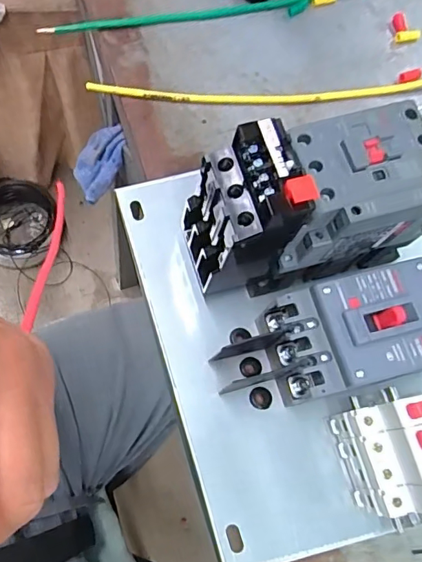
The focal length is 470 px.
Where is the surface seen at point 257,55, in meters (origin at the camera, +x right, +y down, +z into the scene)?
(0.035, -0.215, 0.519)

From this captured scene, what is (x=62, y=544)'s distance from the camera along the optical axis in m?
0.384

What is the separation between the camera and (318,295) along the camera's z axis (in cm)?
35.0

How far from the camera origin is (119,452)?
48.5 cm

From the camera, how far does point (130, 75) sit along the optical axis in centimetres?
48.5

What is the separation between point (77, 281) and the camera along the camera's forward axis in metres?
1.042

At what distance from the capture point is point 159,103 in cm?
48.1

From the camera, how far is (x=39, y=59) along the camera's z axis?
0.835m

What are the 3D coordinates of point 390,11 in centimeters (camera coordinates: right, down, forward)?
(16.7, -26.4, 56.7)

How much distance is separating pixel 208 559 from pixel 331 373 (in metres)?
0.701

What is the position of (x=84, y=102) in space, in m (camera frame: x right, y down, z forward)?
(-0.263, -0.342, 0.953)

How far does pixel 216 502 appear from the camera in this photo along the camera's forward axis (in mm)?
342

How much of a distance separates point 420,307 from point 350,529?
0.549 ft

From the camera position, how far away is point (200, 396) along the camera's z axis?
14.57 inches
